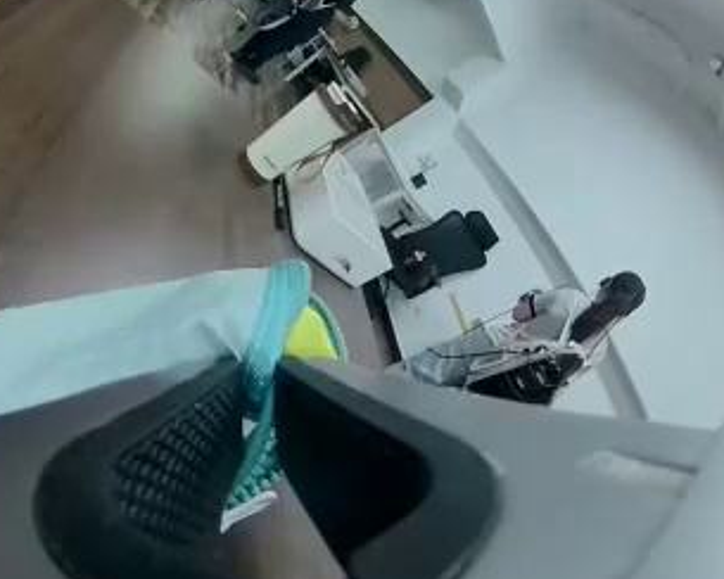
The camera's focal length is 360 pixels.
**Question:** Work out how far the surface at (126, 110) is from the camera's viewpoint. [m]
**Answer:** About 0.309 metres.

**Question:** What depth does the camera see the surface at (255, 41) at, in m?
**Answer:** About 2.810 metres.

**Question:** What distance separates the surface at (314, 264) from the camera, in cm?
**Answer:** About 60.7 centimetres.

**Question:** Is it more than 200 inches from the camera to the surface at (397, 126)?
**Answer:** No.

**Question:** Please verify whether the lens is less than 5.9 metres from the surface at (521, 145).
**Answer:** Yes.

